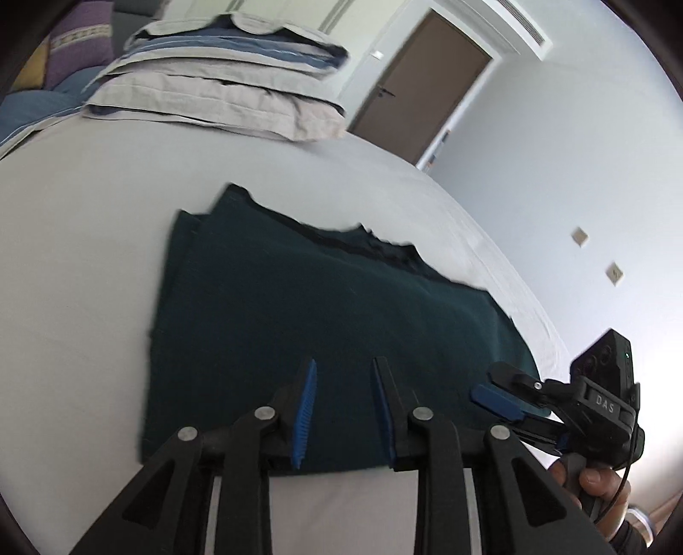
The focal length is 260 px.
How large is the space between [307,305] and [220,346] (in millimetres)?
80

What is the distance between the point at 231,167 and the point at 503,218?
1790 millimetres

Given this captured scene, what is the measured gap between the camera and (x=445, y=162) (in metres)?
2.189

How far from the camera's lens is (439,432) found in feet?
0.220

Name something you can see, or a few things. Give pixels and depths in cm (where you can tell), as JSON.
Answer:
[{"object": "pale grey bed", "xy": [86, 256]}, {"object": "dark green cloth", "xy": [325, 316], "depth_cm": 20.8}, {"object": "brown door", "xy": [427, 81], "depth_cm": 187.7}]

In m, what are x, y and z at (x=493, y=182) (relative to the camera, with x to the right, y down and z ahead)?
(1.163, -0.868, 1.641)

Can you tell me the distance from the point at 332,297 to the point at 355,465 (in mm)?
137

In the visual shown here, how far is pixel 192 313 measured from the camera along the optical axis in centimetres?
15.4

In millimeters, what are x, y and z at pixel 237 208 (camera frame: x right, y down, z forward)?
(-109, -90, 248)

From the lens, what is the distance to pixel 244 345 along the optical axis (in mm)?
159

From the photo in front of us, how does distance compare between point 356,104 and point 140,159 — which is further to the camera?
point 356,104

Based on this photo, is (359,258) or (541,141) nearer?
(359,258)

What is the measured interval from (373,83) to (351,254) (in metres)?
2.612

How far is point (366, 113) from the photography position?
7.061ft

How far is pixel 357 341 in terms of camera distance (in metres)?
0.207

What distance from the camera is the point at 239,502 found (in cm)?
4.2

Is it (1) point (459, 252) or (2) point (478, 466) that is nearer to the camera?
(2) point (478, 466)

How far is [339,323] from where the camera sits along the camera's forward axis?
0.211 m
